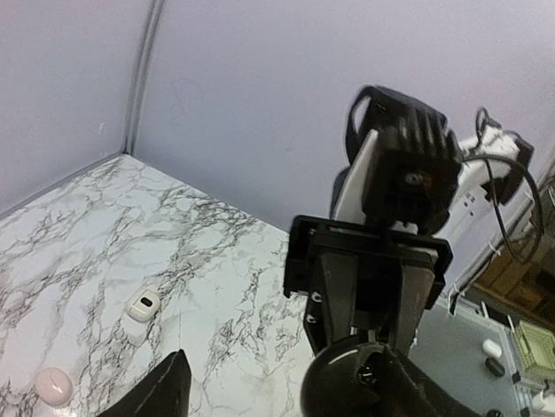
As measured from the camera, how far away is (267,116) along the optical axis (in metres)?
0.669

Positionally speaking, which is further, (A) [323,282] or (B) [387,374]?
(A) [323,282]

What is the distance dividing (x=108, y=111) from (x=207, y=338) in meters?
0.611

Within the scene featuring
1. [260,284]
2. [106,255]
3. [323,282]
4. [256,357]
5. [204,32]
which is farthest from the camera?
[204,32]

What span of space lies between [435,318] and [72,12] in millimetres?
1052

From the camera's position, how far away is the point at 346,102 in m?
0.604

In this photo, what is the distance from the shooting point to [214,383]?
362 millimetres

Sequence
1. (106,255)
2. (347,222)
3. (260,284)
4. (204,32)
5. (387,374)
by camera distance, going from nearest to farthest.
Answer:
(387,374), (347,222), (106,255), (260,284), (204,32)

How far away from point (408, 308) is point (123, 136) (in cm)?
86.1

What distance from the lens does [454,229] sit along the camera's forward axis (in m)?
0.422

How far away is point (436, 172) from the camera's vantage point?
10.3 centimetres

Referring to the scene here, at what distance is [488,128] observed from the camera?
0.351 m

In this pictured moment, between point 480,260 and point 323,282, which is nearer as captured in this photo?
point 323,282

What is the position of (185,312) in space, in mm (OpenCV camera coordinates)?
(-147, 166, 445)

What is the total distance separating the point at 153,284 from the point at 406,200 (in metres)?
0.455

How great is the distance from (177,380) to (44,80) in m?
0.636

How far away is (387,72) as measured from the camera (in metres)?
0.550

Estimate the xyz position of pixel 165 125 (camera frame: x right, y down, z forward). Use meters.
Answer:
(-0.306, -0.226, 0.758)

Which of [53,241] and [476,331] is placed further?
[476,331]

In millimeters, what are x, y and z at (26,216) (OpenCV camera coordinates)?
(-502, 15, 453)

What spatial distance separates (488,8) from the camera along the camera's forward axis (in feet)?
1.361

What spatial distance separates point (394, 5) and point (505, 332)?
0.922m

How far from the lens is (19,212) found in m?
0.453
